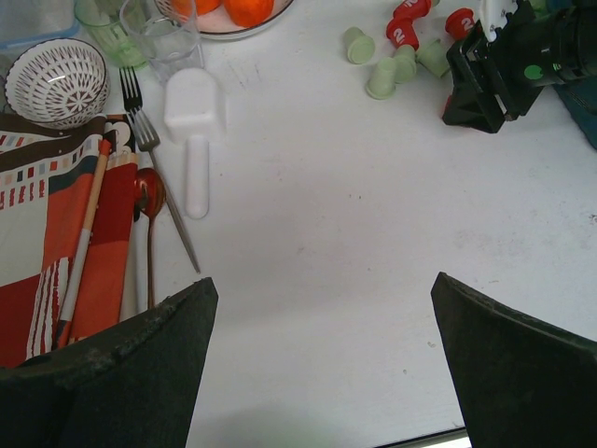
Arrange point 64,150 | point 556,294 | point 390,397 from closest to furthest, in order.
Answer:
point 390,397, point 556,294, point 64,150

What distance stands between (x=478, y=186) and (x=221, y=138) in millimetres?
305

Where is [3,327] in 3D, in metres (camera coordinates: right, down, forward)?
(-0.288, 0.099, 0.352)

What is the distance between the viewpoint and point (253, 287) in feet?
1.241

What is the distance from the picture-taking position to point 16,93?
16.35 inches

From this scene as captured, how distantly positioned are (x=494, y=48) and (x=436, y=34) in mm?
204

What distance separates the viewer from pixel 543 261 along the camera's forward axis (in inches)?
14.79

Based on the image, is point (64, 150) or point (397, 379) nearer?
point (397, 379)

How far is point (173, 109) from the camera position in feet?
1.366

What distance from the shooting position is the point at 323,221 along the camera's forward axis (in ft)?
1.317

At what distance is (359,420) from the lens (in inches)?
13.00

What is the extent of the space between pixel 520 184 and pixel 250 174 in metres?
0.308

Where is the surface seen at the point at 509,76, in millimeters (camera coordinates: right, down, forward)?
(194, -138, 334)

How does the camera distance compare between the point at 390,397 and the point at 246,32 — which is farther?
the point at 246,32

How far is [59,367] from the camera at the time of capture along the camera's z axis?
0.215 ft

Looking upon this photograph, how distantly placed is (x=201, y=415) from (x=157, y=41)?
400mm

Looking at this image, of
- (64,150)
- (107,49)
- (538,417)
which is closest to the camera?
(538,417)

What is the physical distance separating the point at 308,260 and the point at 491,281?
188 mm

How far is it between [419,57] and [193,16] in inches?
10.98

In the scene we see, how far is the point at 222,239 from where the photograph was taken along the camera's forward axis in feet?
1.309

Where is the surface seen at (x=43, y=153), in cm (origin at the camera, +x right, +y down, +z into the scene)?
(-29.9, -8.4, 42.2)

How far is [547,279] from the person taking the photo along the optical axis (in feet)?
1.210

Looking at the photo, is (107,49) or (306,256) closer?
(306,256)
